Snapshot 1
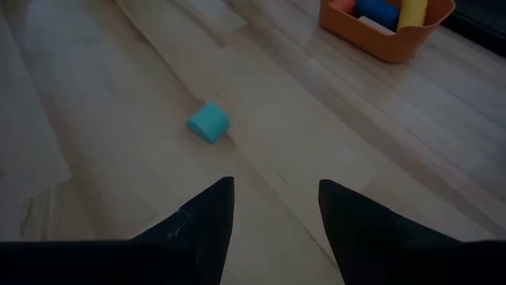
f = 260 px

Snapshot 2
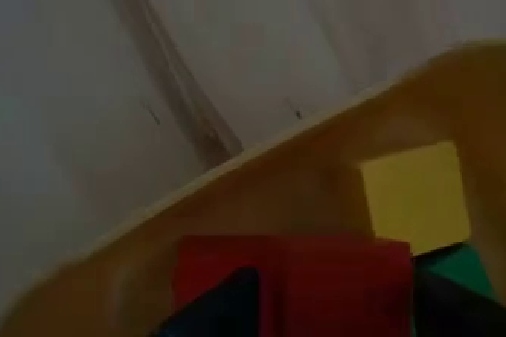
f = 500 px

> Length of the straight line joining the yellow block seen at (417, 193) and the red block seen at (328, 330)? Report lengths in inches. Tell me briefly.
Straight-line distance, the yellow block seen at (417, 193) to the red block seen at (328, 330): 2.2 in.
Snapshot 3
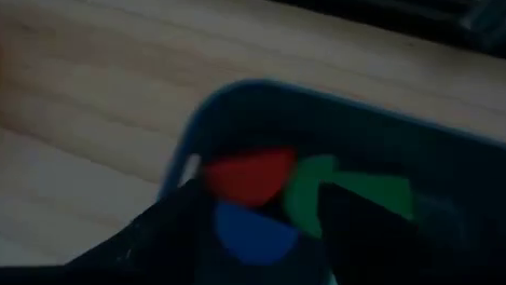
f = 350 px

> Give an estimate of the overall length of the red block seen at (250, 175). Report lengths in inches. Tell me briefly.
At full length, the red block seen at (250, 175) measures close to 1.5 in.
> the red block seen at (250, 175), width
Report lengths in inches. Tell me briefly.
The physical width of the red block seen at (250, 175) comes out to 1.0 in.
